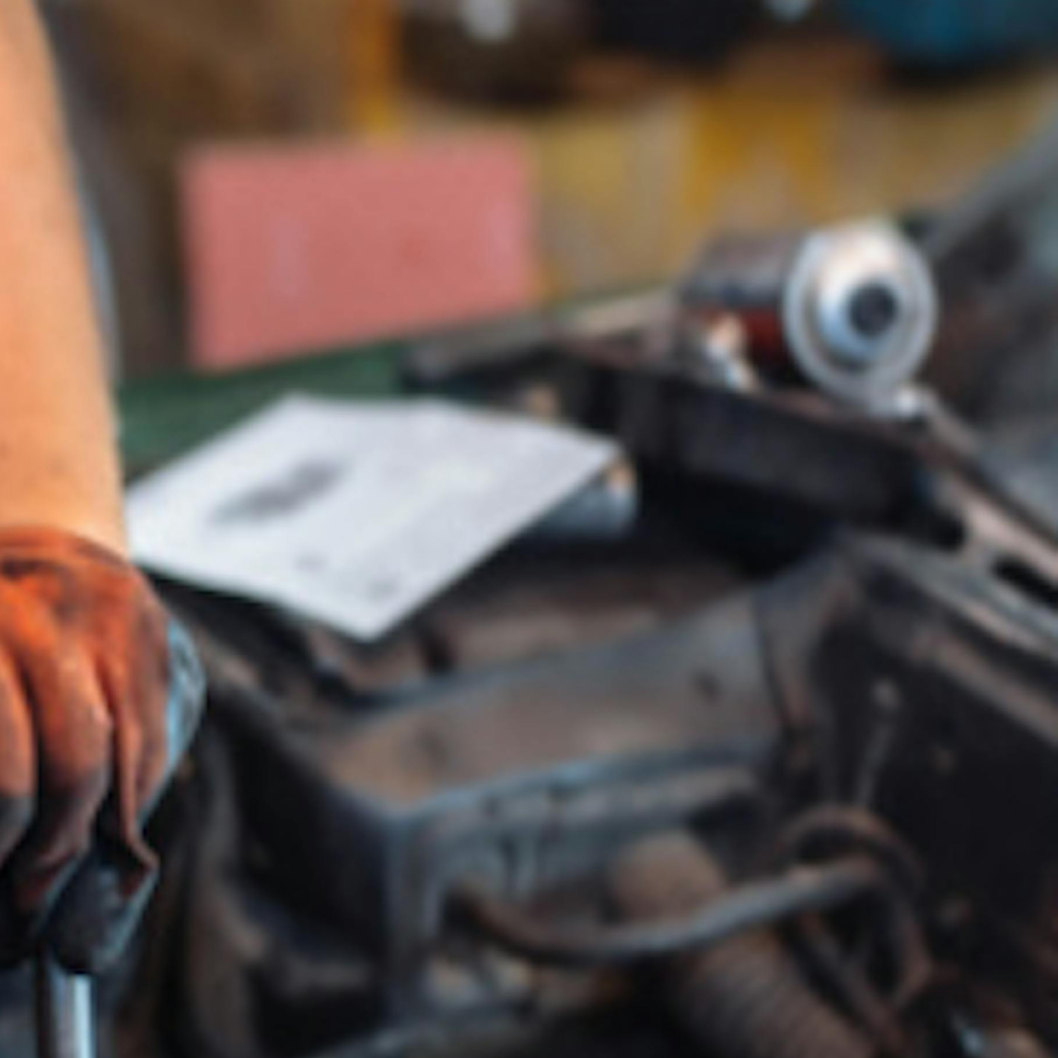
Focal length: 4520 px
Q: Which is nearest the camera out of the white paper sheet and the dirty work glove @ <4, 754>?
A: dirty work glove
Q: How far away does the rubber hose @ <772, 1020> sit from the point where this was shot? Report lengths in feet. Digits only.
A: 5.3
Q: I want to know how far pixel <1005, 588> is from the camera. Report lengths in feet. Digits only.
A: 5.4
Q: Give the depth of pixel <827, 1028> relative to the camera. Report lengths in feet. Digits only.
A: 5.3
